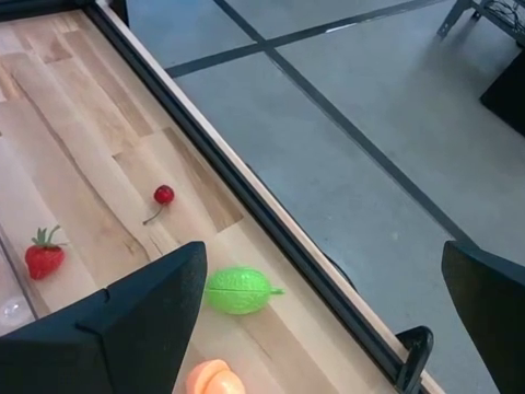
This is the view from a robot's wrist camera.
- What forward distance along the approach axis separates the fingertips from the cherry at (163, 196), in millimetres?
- 299 millimetres along the approach axis.
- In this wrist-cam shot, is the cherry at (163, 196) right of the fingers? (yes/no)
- No.
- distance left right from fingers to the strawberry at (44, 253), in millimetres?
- My estimate is 261 millimetres to the left.
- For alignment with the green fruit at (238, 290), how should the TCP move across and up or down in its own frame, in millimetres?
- Move 74 millimetres to the left and 161 millimetres down.
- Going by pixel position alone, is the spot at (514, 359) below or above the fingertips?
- In the picture, the spot at (514, 359) is below the fingertips.
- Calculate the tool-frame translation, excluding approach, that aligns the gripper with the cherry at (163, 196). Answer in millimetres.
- The sideways and vertical offset from the gripper's axis to the cherry at (163, 196) is 174 millimetres to the left and 93 millimetres down.
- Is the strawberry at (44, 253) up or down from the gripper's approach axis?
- For pointing at the strawberry at (44, 253), the required vertical shift in the end effector's frame is down.
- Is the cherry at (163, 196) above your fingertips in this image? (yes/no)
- Yes.
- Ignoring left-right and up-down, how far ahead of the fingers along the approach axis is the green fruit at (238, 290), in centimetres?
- I'd say 20.9 centimetres.
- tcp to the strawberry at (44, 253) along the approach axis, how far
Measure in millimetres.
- About 206 millimetres along the axis.
